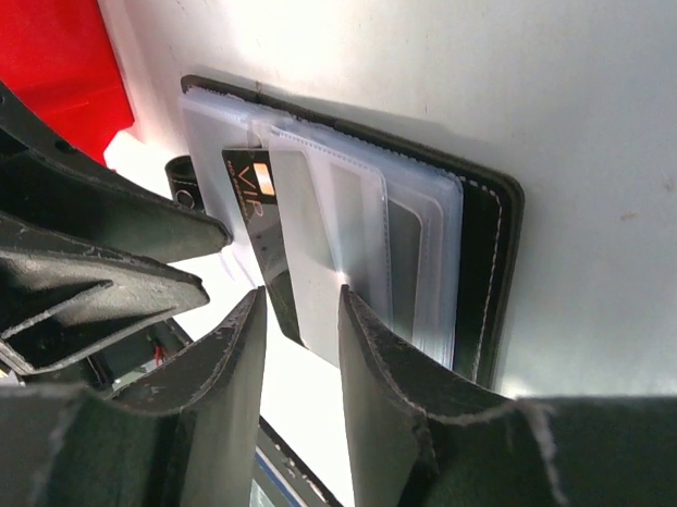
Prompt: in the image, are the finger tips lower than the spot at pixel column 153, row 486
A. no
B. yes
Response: A

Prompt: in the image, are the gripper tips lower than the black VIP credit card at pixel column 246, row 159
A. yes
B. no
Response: A

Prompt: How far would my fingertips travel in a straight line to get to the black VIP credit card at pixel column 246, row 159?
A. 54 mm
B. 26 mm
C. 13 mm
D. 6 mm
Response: A

